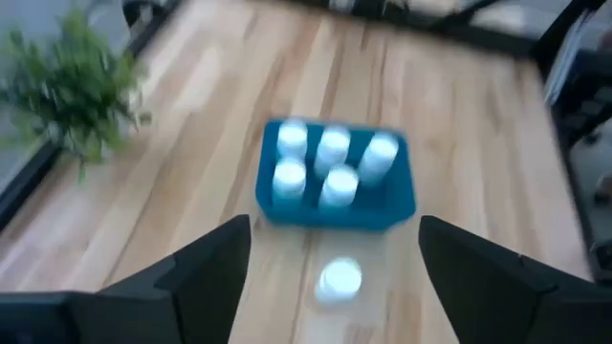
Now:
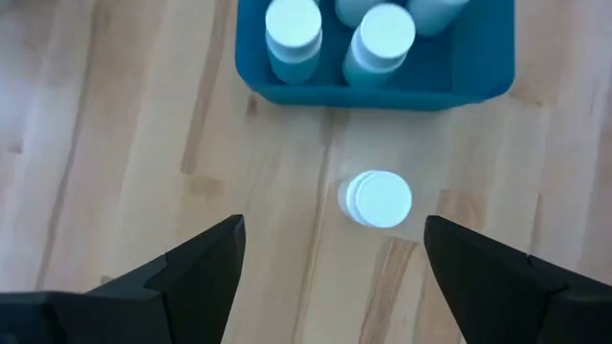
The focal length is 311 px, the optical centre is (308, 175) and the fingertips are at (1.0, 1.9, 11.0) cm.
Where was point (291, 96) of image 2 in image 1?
[285, 217]
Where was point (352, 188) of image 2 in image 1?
[322, 277]
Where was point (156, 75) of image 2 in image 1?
[196, 201]
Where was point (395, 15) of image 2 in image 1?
[346, 170]
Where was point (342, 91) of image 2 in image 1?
[318, 214]
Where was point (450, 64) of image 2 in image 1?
[386, 203]
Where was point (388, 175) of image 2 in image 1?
[346, 264]
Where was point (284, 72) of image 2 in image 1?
[281, 203]
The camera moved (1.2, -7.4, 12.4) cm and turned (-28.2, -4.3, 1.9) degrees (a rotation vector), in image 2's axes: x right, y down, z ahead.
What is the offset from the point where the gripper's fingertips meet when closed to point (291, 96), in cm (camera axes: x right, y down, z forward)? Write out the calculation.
Same point in image 1: (285, 217)
Lens distortion: small
Corrected for the turn = (285, 217) rotated by (28.2, 4.3, -1.9) degrees = (307, 59)
Shift in y = 59 - 96 = -37 px
Pixels from centre = 59 - 175 = -116 px
Depth = (focal length × move down - pixels from centre × move ahead) / shift = (311 × (-7.4) - (-116) × 12.4) / (-37) = (-2301.4 - (-1438.4)) / (-37) = -863 / (-37) = 23.3 cm
Right of the camera = (x - centre x) × depth / focal length = (291 - 308) × 23.3 / 311 = -1.3 cm
Down from the camera = (y - centre y) × depth / focal length = (96 - 175) × 23.3 / 311 = -5.9 cm
From the fingertips = (right, down, depth) - fingertips = (-1.3, -5.9, 23.3) - (1.0, 1.9, 11.0) = (-2.3, -7.8, 12.3) cm
Is that point where the fingertips would close? no
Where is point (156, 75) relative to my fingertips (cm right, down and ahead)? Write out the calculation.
Same point in image 1: (196, 201)
Lens distortion: small
Corrected for the turn = (196, 201) rotated by (28.2, 4.3, -1.9) degrees = (212, 45)
Shift in x = 212 - 156 = 56 px
Pixels from centre = 212 - 308 = -96 px
Depth = (focal length × move right - pixels from centre × move ahead) / shift = (311 × 1.2 - (-96) × 12.4) / 56 = (373.2 - (-1190.4)) / 56 = 1563.6 / 56 = 27.9 cm
Right of the camera ≈ -13.8 cm
Down from the camera ≈ -9.0 cm
From the fingertips = (right, down, depth) - fingertips = (-13.8, -9.0, 27.9) - (1.0, 1.9, 11.0) = (-14.8, -10.9, 16.9) cm
Is that point where the fingertips would close? no
